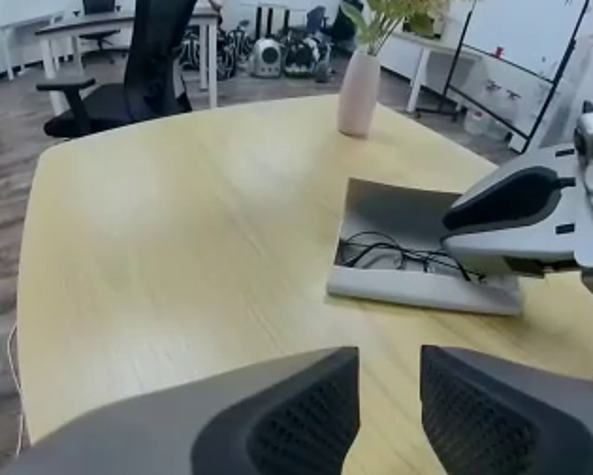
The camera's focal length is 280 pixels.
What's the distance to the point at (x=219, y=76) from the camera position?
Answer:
120.2 inches
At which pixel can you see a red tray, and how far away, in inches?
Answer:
I'd need a view that shows the red tray, and this one doesn't.
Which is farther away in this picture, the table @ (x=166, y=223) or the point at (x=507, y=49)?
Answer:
the point at (x=507, y=49)
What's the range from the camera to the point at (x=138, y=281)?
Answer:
9.4 inches
